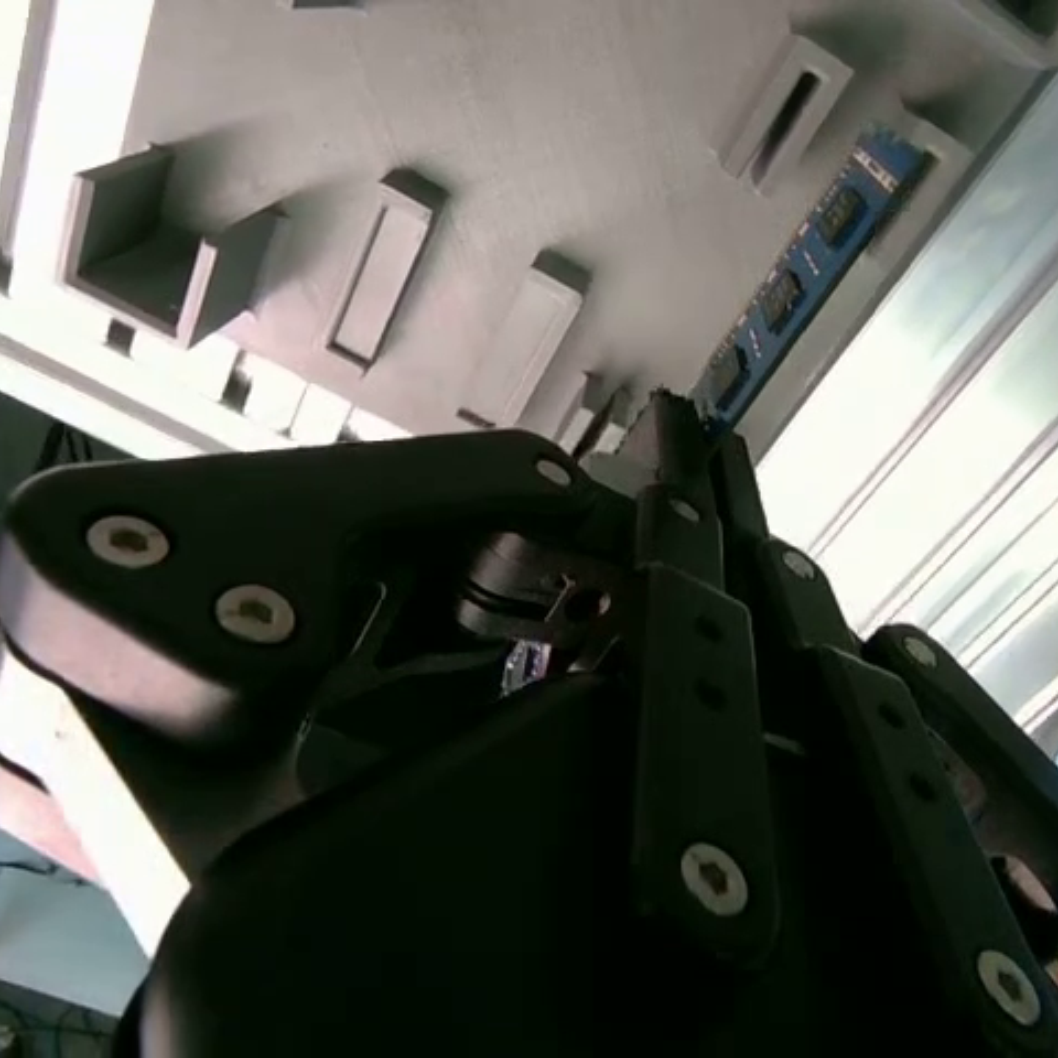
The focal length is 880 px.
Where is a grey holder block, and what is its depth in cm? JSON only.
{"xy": [404, 210], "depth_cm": 23.8}
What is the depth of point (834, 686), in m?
0.099
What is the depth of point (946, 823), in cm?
8.4
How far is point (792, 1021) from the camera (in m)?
0.066
